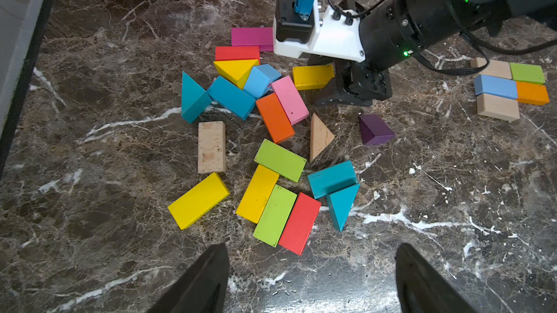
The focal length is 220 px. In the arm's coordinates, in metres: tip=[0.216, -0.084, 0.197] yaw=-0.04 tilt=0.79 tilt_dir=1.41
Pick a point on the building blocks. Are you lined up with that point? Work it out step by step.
Building blocks: at (279, 161)
Spot straight below the gripper: (290, 225)
Offset right in the picture ≈ -0.016 m
Offset up in the picture ≈ 0.069 m
Picture right, in the arm's axes = (cos(yaw), sin(yaw)) = (cos(-0.04), sin(-0.04)) = (0.999, -0.040)
Picture up, in the arm's axes = (-sin(yaw), cos(yaw)) = (0.040, 0.999)
Move = offset right × picture right + offset up × picture up = -0.016 × (0.999, -0.040) + 0.069 × (0.040, 0.999) = (-0.013, 0.070) m
Goal = tip + move = (0.216, -0.084) + (-0.013, 0.070) = (0.203, -0.014) m
Length of the move = √((-0.013)² + 0.070²) = 0.071 m
Lined up (within 0.02 m)? 0.071 ≥ 0.02, so no
